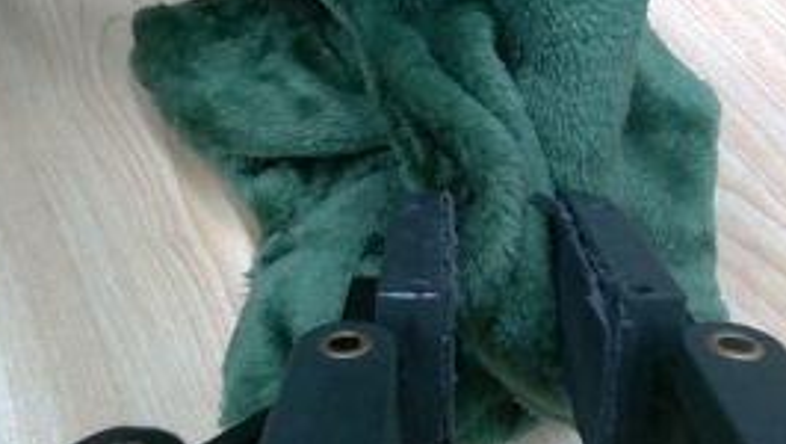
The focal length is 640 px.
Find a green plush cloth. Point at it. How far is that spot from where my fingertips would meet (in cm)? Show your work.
Where the fingertips would meet: at (496, 238), depth ≈ 11.2 cm
Green plush cloth: at (421, 48), depth ≈ 13.3 cm
Forward = object depth - fingertip depth = 13.3 - 11.2 = 2.1 cm
Right of the fingertips ≈ -1.4 cm
Down from the fingertips ≈ -3.8 cm
Distance = sqrt(forward^2 + right^2 + down^2) = sqrt(2.1^2 + (-1.4)^2 + (-3.8)^2) = 4.6 cm
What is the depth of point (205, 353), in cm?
15.9
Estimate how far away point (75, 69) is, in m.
0.199
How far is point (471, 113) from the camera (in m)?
0.102
